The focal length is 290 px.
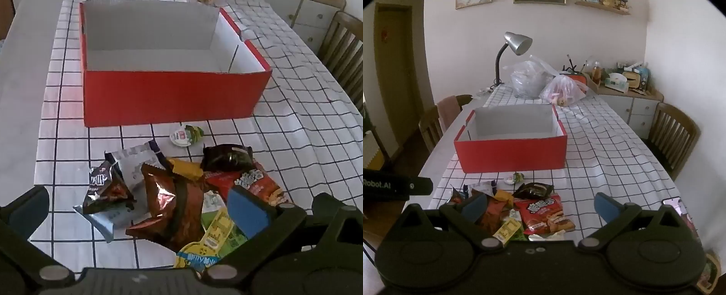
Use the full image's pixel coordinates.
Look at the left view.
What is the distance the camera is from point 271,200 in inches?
13.99

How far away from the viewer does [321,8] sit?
111.8 cm

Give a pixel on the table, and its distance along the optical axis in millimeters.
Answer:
(7, 114), 384 millimeters

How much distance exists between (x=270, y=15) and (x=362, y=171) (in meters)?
0.586

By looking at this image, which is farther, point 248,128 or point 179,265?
point 248,128

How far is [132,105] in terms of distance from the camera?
1.273 ft

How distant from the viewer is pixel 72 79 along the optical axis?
0.456 metres

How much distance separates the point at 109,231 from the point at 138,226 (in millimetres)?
34

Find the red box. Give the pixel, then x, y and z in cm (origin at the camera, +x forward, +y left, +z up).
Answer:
(173, 90), at (38.3, 1.1, 7.7)

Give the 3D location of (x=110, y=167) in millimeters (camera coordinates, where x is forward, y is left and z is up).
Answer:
(305, 77, -22)

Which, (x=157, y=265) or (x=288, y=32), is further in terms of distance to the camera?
(x=288, y=32)

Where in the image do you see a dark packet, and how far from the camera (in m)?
(225, 158), 0.383 m

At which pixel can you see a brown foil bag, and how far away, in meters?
(168, 202), 0.302 meters

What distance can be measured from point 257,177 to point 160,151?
14.0 centimetres

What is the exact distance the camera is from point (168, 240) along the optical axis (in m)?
0.301

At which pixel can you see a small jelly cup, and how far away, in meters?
[185, 135], 0.416 meters

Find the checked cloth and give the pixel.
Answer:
[295, 109]

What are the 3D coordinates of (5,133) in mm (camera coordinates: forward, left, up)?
(362, 255, 16)

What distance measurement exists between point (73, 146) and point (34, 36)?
12.55 inches

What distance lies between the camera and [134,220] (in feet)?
1.057

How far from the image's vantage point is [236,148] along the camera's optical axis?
394 millimetres

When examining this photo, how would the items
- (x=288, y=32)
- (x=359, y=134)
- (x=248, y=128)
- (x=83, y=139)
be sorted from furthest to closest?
(x=288, y=32) > (x=359, y=134) > (x=248, y=128) > (x=83, y=139)

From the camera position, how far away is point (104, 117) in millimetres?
394
